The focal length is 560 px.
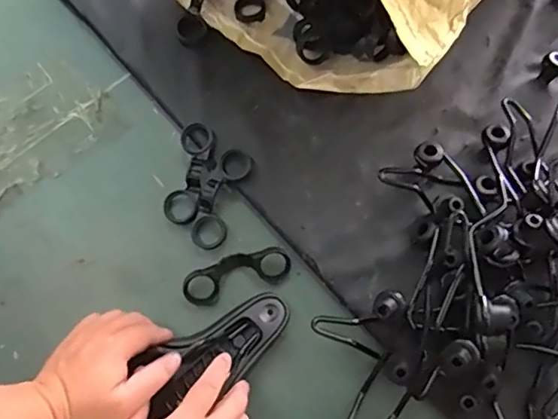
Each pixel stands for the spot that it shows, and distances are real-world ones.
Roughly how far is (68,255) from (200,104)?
0.812 ft

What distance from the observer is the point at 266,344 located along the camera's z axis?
60.9 cm

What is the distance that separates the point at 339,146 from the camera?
2.314ft

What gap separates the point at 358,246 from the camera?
0.66 meters

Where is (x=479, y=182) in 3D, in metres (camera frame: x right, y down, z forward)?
(0.239, -0.032, 0.663)

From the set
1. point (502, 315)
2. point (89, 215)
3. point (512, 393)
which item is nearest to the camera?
point (502, 315)

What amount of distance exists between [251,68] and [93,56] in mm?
230

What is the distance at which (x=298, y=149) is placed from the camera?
0.71m

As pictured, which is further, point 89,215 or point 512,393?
point 89,215

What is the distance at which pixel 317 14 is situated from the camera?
690mm

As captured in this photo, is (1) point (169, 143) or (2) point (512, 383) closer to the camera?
(2) point (512, 383)

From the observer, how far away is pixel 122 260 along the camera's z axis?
2.211 ft

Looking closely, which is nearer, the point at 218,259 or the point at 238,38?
the point at 218,259

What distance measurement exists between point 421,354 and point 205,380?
0.24 m

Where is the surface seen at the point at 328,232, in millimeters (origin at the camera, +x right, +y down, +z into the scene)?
(60, 28, 673)

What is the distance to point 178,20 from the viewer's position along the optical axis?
74.6 centimetres

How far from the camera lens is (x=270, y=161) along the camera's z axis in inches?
27.72

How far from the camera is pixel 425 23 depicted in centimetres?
53.1

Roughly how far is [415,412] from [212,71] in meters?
0.48

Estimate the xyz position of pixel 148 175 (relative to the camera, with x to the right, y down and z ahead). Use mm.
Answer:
(-163, -42, 695)

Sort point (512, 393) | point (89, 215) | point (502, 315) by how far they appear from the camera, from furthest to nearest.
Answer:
point (89, 215) > point (512, 393) > point (502, 315)

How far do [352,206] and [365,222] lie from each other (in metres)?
0.03

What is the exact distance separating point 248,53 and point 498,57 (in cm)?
33.1
